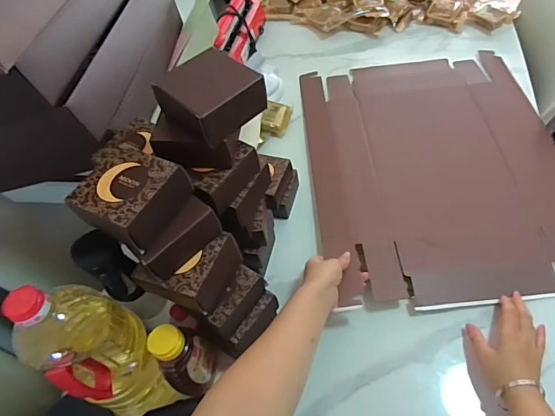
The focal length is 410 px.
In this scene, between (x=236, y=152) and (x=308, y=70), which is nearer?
(x=236, y=152)

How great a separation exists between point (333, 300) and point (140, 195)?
299 mm

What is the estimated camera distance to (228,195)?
0.51 metres

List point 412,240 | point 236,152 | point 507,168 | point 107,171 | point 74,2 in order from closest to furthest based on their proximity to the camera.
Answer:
1. point 107,171
2. point 236,152
3. point 74,2
4. point 412,240
5. point 507,168

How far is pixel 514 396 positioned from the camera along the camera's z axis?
48.0 centimetres

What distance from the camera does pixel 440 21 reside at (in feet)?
3.31

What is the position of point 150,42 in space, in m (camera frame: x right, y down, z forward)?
(-0.208, -0.275, 0.700)

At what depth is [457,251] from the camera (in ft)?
2.15

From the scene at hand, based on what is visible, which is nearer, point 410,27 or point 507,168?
point 507,168

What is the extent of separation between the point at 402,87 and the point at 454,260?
1.454 ft

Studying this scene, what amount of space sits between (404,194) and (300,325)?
13.89 inches

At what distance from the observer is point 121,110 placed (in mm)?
591

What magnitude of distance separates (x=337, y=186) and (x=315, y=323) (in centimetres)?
32.2

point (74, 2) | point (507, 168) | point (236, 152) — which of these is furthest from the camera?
point (507, 168)

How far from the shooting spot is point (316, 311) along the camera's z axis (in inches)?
20.73

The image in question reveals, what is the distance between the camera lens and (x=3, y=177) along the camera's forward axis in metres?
0.68

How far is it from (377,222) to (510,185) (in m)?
0.26

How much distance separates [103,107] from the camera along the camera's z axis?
55.0 cm

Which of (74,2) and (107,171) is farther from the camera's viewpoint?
(74,2)

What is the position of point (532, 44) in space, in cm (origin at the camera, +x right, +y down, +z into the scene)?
(64.1, -41.0, 97.2)

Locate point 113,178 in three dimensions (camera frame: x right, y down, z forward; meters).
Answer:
(-0.170, -0.031, 0.446)

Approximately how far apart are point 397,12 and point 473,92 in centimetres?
35.4

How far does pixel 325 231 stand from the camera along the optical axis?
27.93 inches
